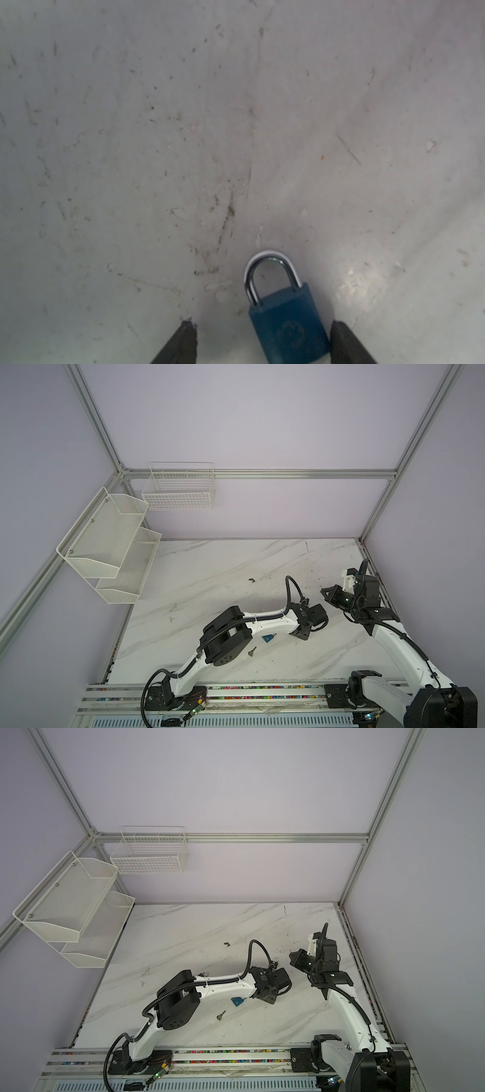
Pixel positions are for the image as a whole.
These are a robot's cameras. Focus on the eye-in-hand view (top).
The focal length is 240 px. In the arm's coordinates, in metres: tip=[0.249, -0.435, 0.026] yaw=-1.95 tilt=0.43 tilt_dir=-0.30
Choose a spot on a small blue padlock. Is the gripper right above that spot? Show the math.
Small blue padlock: at (286, 332)
Where the gripper would land: (263, 339)
Gap right in the image ≈ 0.009 m
Gap up in the image ≈ 0.005 m
Image right, in the arm's axes = (cos(yaw), sin(yaw)) = (cos(-1.95), sin(-1.95)) = (-0.370, -0.929)
Image up, in the arm's axes = (-sin(yaw), cos(yaw)) = (0.929, -0.370)
Move = gap right × image right + gap up × image up = 0.009 × (-0.370, -0.929) + 0.005 × (0.929, -0.370) = (0.001, -0.010) m
Target = tip + move = (0.249, -0.435) + (0.001, -0.010) = (0.250, -0.445) m
Length of the move = √(0.001² + (-0.010)²) = 0.010 m
Lined up (within 0.02 m)? 0.010 < 0.02, so yes
